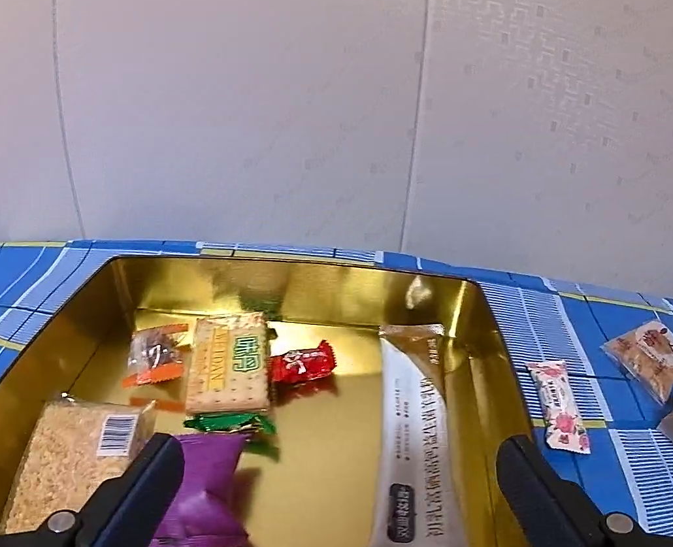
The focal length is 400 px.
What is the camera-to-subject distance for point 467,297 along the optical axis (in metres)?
0.261

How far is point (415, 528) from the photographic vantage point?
14.6 cm

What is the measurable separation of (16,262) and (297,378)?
0.392 metres

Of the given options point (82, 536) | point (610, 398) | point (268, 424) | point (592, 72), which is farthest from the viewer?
point (592, 72)

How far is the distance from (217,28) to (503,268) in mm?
381

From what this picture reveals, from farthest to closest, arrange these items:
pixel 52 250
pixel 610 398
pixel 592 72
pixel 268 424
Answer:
pixel 52 250 → pixel 592 72 → pixel 610 398 → pixel 268 424

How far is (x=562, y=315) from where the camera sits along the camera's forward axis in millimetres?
318

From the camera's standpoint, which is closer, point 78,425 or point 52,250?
point 78,425

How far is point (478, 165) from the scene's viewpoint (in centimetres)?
36.3

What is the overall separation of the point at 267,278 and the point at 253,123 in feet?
0.563

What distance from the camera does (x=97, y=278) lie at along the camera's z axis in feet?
0.836

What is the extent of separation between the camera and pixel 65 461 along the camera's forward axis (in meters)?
0.153

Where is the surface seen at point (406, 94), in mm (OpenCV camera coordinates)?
(63, -165, 337)

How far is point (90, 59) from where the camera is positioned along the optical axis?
12.74 inches

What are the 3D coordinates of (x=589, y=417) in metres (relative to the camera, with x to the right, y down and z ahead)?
(0.172, 0.092, 0.220)

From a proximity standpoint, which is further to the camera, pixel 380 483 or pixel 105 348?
pixel 105 348

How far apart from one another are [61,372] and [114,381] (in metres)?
0.039

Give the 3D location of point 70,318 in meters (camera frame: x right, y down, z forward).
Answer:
(-0.179, 0.025, 0.225)

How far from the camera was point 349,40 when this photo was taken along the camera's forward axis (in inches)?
12.43

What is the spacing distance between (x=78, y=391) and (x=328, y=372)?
6.79 inches

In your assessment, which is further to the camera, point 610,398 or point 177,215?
point 177,215

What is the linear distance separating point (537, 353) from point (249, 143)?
31.7cm

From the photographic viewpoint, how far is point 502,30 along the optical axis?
0.961 feet
